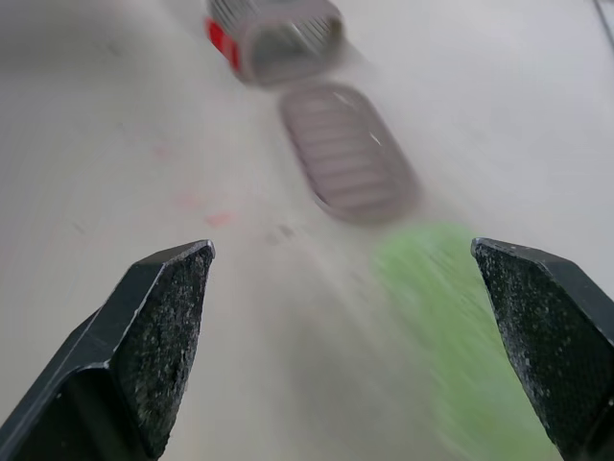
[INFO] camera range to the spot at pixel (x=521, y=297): 8cm
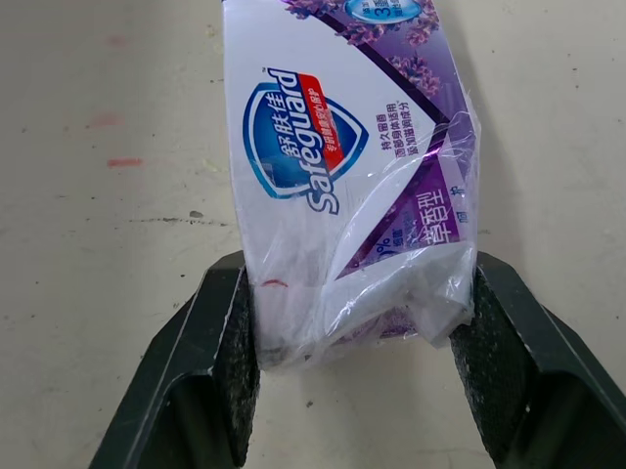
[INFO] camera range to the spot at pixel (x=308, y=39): 10cm
